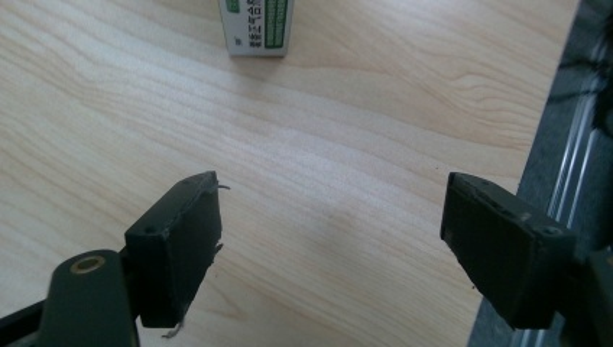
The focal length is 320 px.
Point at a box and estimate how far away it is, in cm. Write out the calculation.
Position in the image: (258, 26)
Edge pixels: (223, 28), (289, 28)
Size in the image = 289 - 223 = 66 px
Actual size ≈ 2.8 cm
Distance from the camera = focal length · actual size / size in the image = 320 · 2.8 / 66 = 13.6 cm
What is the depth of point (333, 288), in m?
0.138
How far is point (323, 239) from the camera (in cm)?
14.1
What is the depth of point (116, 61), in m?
0.139
